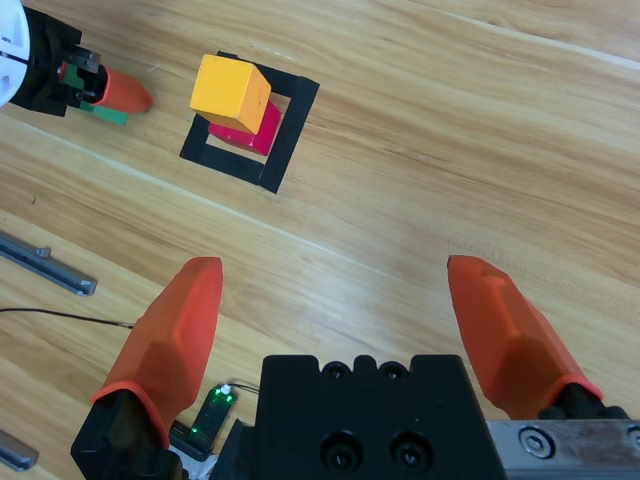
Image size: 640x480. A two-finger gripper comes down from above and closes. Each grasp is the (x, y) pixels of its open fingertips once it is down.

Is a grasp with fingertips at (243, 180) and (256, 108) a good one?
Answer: No

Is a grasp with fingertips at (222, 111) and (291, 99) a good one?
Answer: No

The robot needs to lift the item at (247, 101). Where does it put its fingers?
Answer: [[212, 137], [247, 60]]

